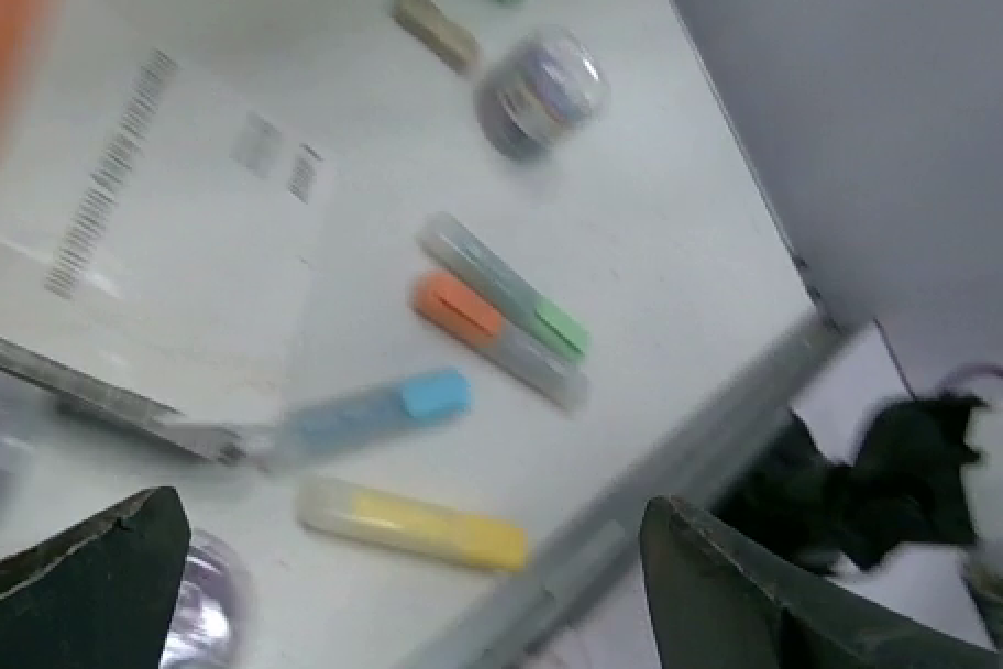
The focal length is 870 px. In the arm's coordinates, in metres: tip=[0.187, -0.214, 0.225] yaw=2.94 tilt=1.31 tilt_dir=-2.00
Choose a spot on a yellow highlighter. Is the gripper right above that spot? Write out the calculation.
Yellow highlighter: pixel (357, 513)
Where the gripper would land: (53, 612)
Gap right in the image ≈ 0.122 m
Gap up in the image ≈ 0.052 m
Image right, in the arm's axes = (cos(yaw), sin(yaw)) = (cos(2.94), sin(2.94)) = (-0.980, 0.200)
Image up, in the arm's axes = (-sin(yaw), cos(yaw)) = (-0.200, -0.980)
Move = gap right · image right + gap up · image up = 0.122 · (-0.980, 0.200) + 0.052 · (-0.200, -0.980) = (-0.130, -0.027) m
New position = tip + move = (0.187, -0.214) + (-0.130, -0.027) = (0.057, -0.241) m
Distance to move = √((-0.130)² + (-0.027)²) = 0.133 m
Lined up (within 0.02 m)? 0.133 ≥ 0.02, so no
